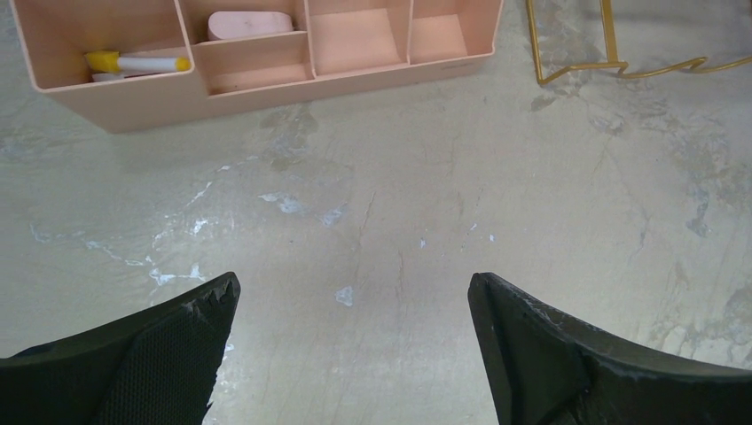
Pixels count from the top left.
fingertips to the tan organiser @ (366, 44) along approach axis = 0.246 m
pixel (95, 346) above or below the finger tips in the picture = below
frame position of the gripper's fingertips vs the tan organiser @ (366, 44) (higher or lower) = lower
